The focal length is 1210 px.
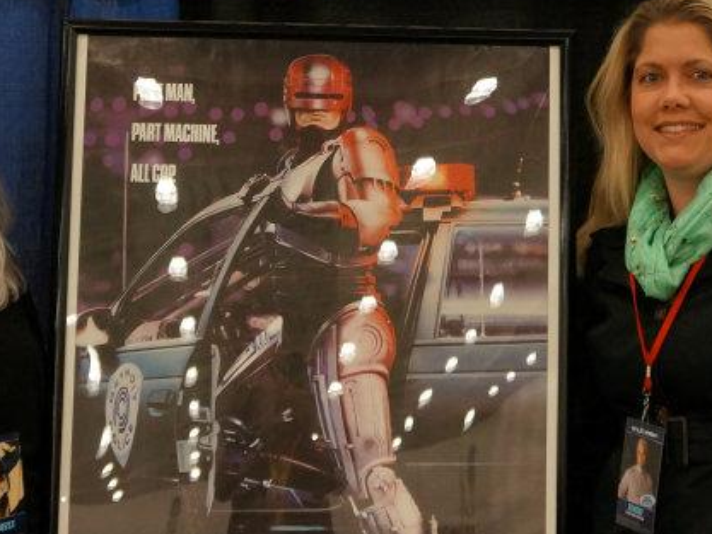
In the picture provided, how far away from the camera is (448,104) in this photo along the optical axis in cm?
194

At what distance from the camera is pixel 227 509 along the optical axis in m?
1.94

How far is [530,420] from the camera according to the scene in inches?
76.6

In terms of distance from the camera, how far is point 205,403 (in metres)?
1.93

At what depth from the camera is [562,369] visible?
75.9 inches

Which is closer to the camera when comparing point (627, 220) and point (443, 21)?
point (627, 220)

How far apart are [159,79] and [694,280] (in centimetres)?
89

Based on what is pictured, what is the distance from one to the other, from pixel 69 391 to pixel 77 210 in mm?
283

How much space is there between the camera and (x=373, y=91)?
6.35 ft

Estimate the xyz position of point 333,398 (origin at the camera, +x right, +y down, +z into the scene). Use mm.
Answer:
(-35, 206, 1937)

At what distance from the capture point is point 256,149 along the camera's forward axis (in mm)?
1933

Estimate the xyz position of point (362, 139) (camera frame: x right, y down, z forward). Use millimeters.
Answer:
(11, -207, 1938)

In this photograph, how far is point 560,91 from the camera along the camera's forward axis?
6.38 ft

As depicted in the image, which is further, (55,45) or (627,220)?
(55,45)

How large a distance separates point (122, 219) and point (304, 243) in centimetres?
29

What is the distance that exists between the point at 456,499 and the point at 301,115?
661 millimetres

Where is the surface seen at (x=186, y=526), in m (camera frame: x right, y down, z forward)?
(-0.26, 0.40, 1.94)

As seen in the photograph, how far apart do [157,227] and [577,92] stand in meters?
0.86

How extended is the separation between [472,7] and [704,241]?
763 millimetres

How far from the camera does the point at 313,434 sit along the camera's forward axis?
194cm
